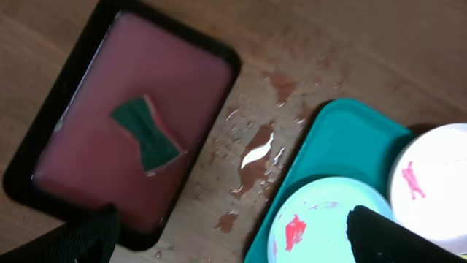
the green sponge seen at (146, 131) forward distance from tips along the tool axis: 0.19 m.
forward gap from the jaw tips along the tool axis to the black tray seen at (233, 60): 0.25 m.
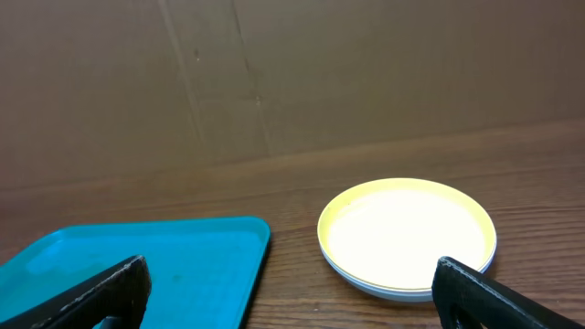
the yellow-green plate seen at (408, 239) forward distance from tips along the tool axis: 0.20 m.
